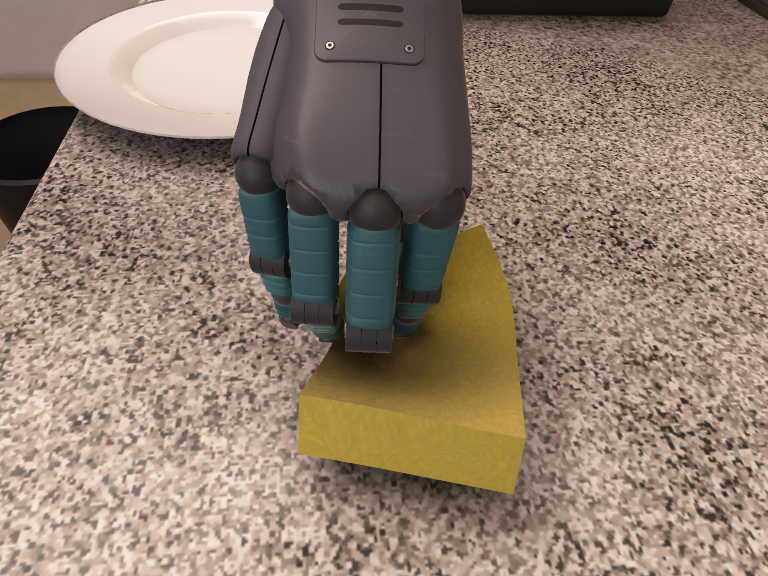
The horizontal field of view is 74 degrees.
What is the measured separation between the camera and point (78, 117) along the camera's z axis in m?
0.373

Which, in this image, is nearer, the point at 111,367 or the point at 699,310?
the point at 111,367

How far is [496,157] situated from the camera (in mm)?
366

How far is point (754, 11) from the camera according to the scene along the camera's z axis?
23.44 inches

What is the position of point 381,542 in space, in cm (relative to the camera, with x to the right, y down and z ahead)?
(-0.1, 9.5, 19.1)

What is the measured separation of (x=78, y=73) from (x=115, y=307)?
23.0cm

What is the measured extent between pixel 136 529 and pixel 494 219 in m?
0.246

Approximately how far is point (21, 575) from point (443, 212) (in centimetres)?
19.1

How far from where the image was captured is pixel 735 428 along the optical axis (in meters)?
0.230

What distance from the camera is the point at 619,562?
190mm

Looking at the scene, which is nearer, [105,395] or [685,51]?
[105,395]

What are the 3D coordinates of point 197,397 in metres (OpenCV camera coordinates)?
(-0.083, 0.049, 0.227)

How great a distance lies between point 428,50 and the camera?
159 mm

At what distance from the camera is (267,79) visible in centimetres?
16.3

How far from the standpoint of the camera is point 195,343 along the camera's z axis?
24.6cm

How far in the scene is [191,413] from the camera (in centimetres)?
22.1

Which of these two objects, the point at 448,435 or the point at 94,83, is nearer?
the point at 448,435

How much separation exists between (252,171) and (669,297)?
23.8cm

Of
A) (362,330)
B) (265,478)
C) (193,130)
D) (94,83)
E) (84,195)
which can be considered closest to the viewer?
(362,330)

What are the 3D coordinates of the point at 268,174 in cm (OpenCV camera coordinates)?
(-3.6, -3.6, 16.1)

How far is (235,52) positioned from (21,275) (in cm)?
27.2

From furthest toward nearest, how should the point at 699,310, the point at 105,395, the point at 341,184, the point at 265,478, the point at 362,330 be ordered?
the point at 699,310 > the point at 105,395 > the point at 265,478 > the point at 362,330 > the point at 341,184

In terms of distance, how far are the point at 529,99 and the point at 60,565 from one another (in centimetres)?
42.6
